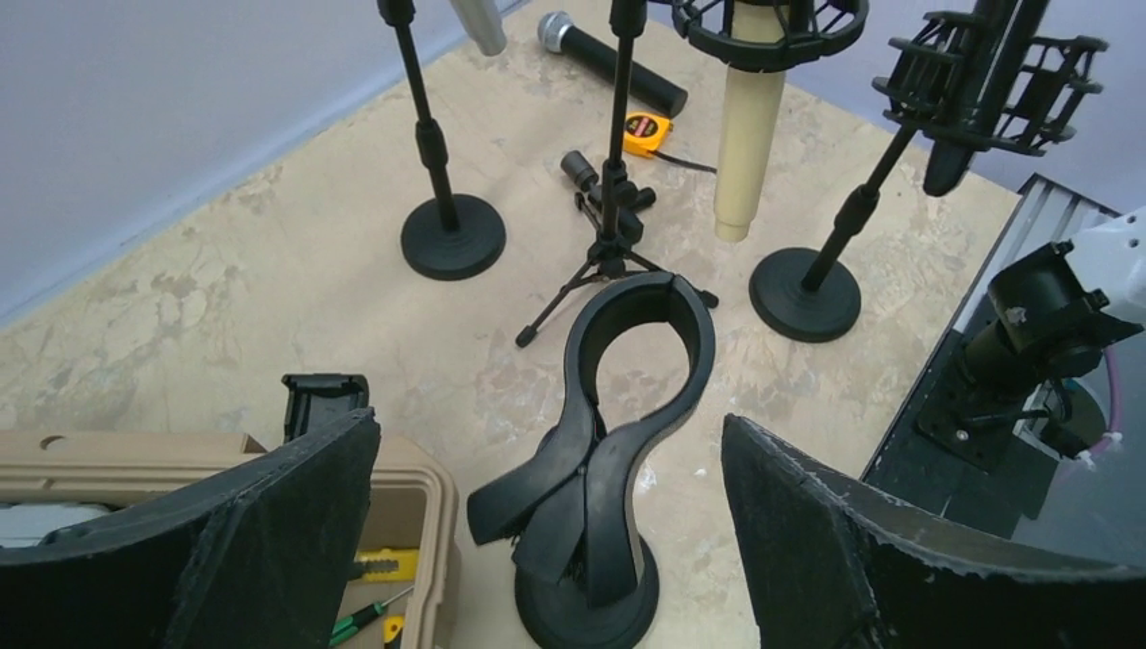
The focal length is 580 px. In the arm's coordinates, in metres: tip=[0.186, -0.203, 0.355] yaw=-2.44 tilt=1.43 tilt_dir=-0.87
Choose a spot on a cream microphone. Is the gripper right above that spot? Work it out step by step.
Cream microphone: at (753, 88)
Where the gripper would land: (554, 453)
Gap right in the image: about 0.106 m
Gap up in the image: about 0.230 m
Image right, in the arm's axes = (cos(yaw), sin(yaw)) = (cos(-2.44), sin(-2.44)) = (-0.764, -0.645)
Image up, in the arm's axes = (-sin(yaw), cos(yaw)) = (0.645, -0.764)
Move = gap right * image right + gap up * image up = 0.106 * (-0.764, -0.645) + 0.230 * (0.645, -0.764) = (0.067, -0.244) m
Goal = tip + move = (0.186, -0.203) + (0.067, -0.244) = (0.253, -0.447) m
Distance to move = sqrt(0.067^2 + (-0.244)^2) = 0.253 m
Lined up (within 0.02 m)? 0.253 >= 0.02, so no
